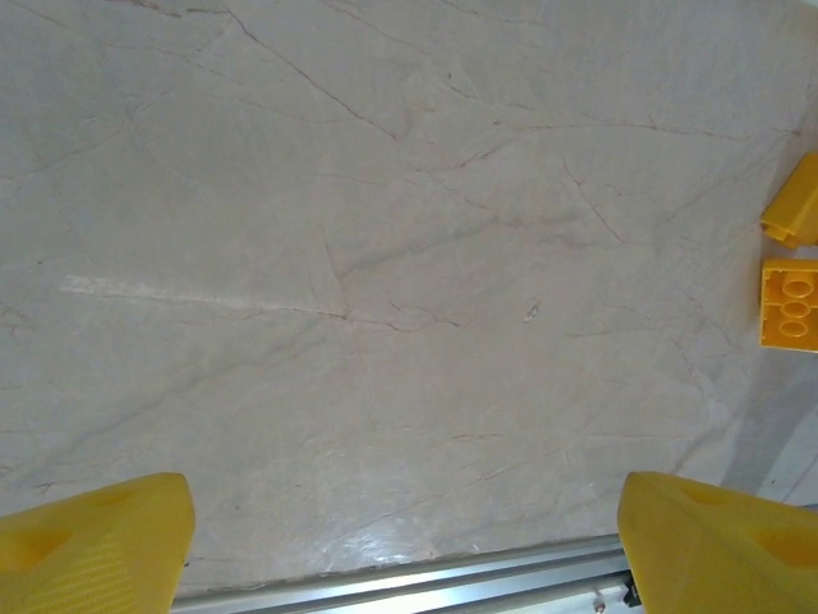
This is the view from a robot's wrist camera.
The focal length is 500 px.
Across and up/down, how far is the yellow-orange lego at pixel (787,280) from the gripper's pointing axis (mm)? 206 millimeters right, 30 millimeters down.
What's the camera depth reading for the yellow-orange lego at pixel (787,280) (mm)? 265 millimeters.
